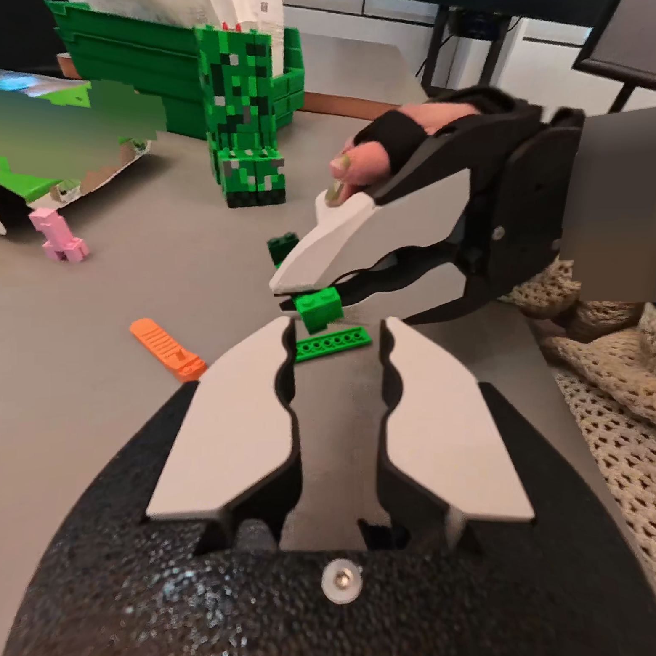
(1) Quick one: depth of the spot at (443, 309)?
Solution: 17.5 cm
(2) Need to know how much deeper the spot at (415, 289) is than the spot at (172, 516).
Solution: 9.9 cm
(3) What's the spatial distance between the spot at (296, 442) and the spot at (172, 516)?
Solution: 2.7 cm
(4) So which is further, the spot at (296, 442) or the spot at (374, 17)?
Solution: The spot at (374, 17)
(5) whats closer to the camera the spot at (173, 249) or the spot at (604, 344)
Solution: The spot at (604, 344)
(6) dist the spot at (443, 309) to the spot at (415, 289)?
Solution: 2.5 cm
